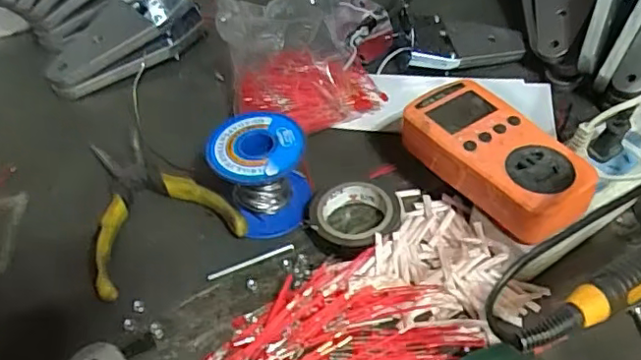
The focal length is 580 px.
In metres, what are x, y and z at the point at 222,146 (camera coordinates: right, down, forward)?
(-0.062, -0.023, 0.386)

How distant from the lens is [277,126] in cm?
39.2

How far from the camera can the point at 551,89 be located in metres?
0.49

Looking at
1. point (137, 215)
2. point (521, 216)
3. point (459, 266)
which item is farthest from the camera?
point (137, 215)

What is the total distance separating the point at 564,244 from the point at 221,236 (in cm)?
23.0

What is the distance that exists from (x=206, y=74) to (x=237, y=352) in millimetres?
282

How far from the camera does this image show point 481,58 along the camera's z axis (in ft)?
1.67

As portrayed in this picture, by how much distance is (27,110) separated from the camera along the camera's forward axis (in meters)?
0.56

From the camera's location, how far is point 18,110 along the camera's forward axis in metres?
0.56

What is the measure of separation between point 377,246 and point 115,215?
176mm

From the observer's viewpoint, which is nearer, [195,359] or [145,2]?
[195,359]

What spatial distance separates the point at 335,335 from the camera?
1.131 feet

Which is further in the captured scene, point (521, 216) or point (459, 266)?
point (459, 266)

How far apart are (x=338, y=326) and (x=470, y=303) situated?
0.261ft

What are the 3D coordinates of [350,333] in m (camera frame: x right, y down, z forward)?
(0.019, 0.089, 0.344)

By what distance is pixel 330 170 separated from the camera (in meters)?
0.46

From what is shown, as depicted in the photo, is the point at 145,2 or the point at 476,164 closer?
the point at 476,164

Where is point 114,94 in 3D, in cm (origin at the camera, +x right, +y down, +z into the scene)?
(-18.0, -7.7, 53.4)

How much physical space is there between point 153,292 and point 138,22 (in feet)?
0.87

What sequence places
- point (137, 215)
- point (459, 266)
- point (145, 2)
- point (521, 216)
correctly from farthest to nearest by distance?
1. point (145, 2)
2. point (137, 215)
3. point (459, 266)
4. point (521, 216)

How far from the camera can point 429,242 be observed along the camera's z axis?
38.4 cm

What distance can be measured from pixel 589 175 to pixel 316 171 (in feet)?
0.70

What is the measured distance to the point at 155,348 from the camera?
0.36 metres
